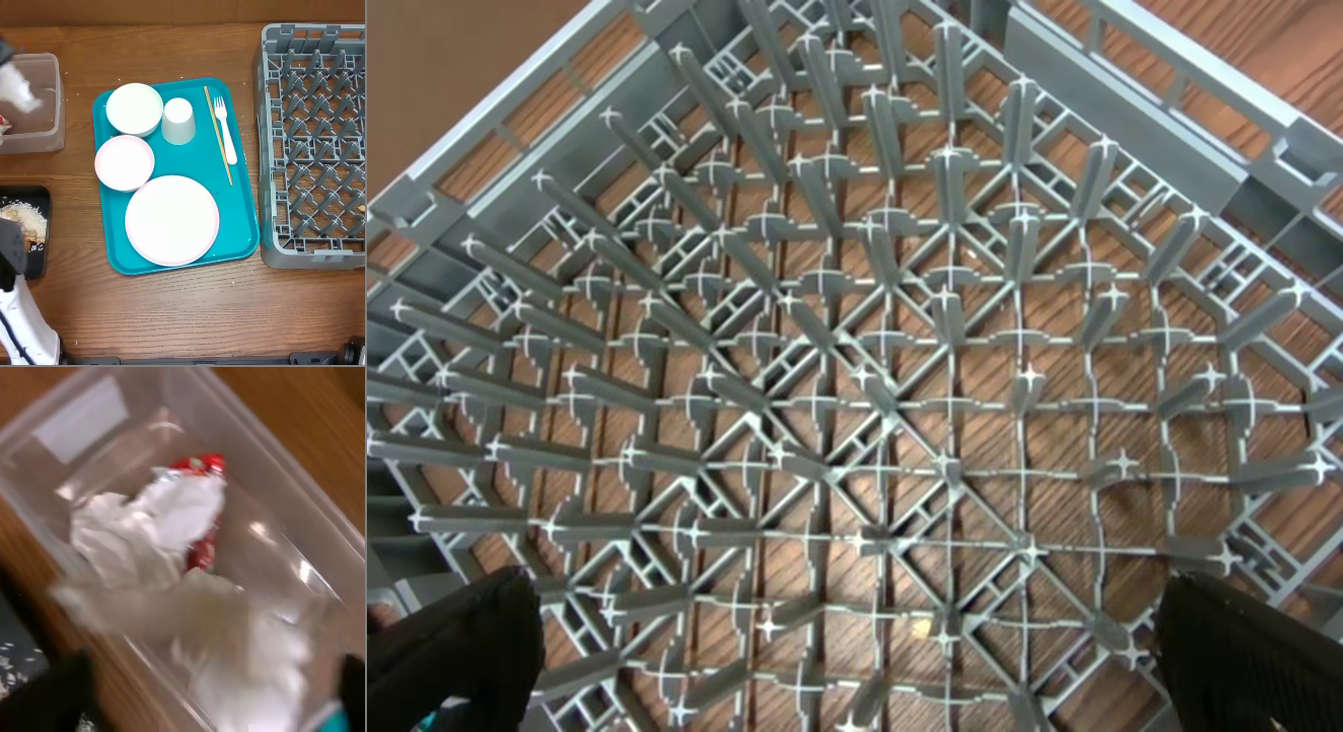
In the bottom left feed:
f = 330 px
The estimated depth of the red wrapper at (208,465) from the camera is 304 millimetres.
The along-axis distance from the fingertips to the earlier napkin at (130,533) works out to 208 millimetres.
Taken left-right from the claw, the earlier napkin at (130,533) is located 80 millimetres left.
